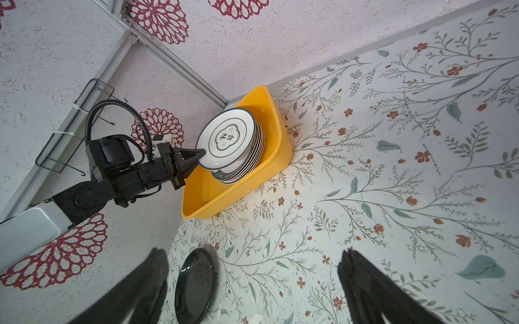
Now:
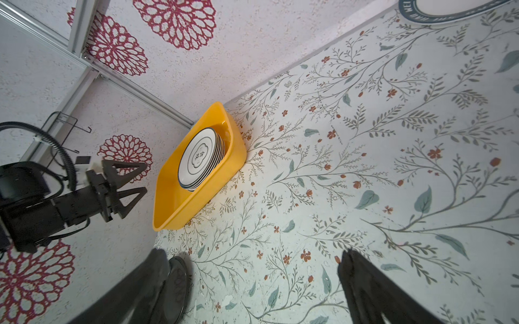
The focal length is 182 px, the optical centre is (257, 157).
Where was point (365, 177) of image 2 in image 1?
[480, 235]
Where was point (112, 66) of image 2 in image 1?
[150, 31]
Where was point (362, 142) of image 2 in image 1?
[479, 181]
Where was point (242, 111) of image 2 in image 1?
[289, 100]
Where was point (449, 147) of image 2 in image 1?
out of view
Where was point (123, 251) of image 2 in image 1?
[151, 226]
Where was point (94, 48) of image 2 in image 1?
[134, 9]
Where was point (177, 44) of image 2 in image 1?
[223, 11]
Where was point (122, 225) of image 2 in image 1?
[151, 200]
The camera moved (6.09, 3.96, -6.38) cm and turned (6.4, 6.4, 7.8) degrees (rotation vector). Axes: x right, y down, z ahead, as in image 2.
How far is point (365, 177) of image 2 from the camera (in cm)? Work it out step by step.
In image 1: (480, 235)
Lens distortion: small
Corrected for the turn = (480, 235) rotated by (-6.4, -6.4, -7.8) degrees = (452, 221)
Shift in x = 452 - 365 = 87 px
Pixels from centre = 452 - 257 = 195 px
Depth = (focal length · move right - pixels from centre · move ahead) / shift = (182 · 6.09 - 195 · (-6.38)) / 87 = (1108.38 - (-1244.1)) / 87 = 2352.48 / 87 = 27.0 cm
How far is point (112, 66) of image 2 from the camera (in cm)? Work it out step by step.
In image 1: (150, 31)
Lens distortion: small, but non-square pixels can throw off triangulation
Depth by eye ≈ 63.5 cm
